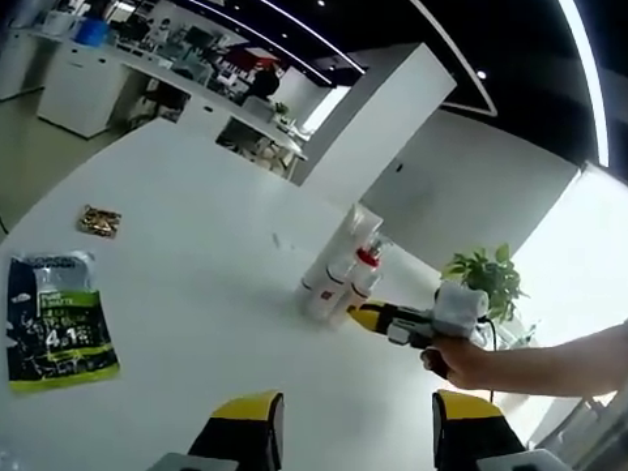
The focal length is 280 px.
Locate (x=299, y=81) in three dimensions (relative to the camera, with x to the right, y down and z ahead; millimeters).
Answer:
(-434, -3494, 5568)

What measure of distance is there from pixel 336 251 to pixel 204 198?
0.316 metres

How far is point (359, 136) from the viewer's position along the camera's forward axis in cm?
268.8

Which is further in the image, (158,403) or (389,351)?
(389,351)

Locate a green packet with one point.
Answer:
(50,337)

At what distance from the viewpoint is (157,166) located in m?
0.527

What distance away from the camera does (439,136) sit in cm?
328.4

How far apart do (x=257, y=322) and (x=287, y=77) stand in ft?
20.807

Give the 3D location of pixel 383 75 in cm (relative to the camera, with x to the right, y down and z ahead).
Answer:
(65.6, -172.4, 250.5)

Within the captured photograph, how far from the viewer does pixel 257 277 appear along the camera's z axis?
0.430 meters

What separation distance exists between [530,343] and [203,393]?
1424 millimetres

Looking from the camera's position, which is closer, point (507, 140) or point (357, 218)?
point (357, 218)

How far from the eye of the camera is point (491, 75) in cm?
215.5

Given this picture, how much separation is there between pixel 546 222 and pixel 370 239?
255.6 cm

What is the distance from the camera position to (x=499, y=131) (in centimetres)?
260.4

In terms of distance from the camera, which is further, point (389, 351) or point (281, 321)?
point (389, 351)

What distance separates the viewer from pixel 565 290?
5.183 ft

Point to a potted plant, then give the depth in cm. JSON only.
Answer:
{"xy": [488, 279], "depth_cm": 94.4}

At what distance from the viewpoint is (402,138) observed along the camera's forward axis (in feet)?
9.187
